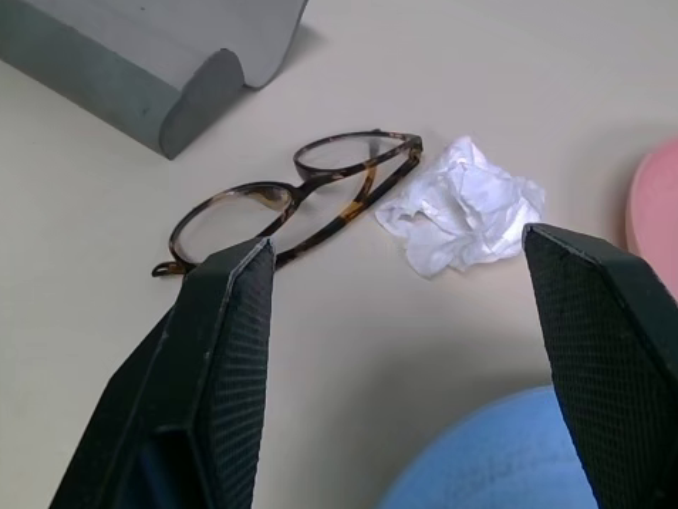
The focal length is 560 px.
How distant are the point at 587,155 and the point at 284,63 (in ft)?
0.563

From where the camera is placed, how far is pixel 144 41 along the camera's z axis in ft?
0.940

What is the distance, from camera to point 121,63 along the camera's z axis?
0.235m

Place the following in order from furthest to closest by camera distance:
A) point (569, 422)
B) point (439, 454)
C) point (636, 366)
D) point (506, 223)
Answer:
1. point (506, 223)
2. point (439, 454)
3. point (569, 422)
4. point (636, 366)

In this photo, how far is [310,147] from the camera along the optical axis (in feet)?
0.878

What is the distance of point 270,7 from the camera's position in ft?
0.948

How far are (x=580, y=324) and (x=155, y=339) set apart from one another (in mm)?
58

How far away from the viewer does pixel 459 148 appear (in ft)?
0.851

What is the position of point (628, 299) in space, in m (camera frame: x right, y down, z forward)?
(0.036, 0.005, 0.069)

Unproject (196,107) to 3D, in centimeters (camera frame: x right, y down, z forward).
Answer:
(-6.3, -6.5, 24.7)

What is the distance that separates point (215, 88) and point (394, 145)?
0.295 ft

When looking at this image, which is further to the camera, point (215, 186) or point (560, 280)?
point (215, 186)

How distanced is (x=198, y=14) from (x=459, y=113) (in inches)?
6.06

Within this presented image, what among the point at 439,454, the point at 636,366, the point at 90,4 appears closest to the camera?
the point at 636,366

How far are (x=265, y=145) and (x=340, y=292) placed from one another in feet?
0.278

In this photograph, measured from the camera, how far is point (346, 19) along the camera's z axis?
0.339 meters

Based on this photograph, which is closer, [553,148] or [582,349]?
[582,349]

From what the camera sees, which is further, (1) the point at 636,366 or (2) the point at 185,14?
(2) the point at 185,14

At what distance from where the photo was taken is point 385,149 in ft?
0.906

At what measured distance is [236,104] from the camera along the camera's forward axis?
0.912 feet

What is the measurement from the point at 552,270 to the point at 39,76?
0.814 ft

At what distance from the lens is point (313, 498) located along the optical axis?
182 millimetres

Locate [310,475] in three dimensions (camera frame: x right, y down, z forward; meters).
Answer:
(-0.009, 0.070, 0.185)
